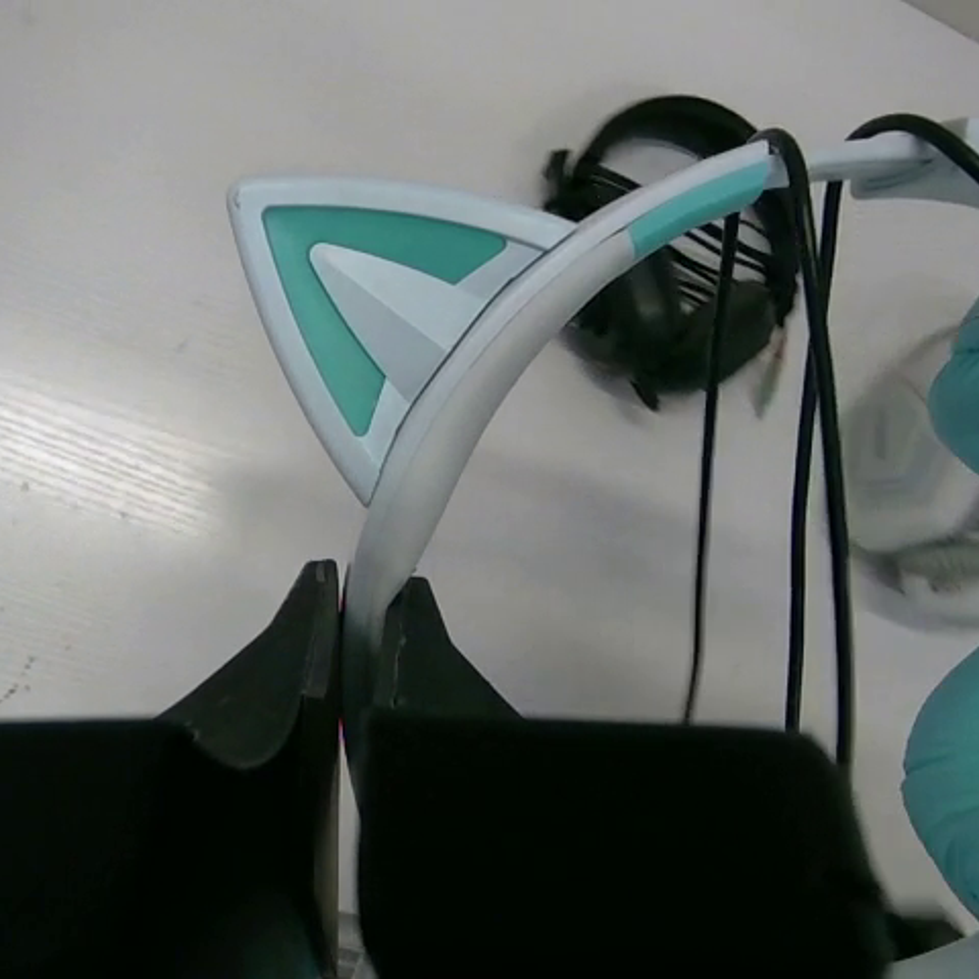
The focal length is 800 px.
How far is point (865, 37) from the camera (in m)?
0.567
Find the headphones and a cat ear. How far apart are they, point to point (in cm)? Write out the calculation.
Headphones: at (645, 327), depth ≈ 43.6 cm
Cat ear: at (370, 274), depth ≈ 12.3 cm
Gap in the image plane ≈ 14.9 cm
Depth gap = 43.6 - 12.3 = 31.3 cm
Straight-line distance = √(gap in the image plane² + depth gap²) = √(14.9² + 31.3²) = 34.7 cm
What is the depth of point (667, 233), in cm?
11.9
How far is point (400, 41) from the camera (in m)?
0.481
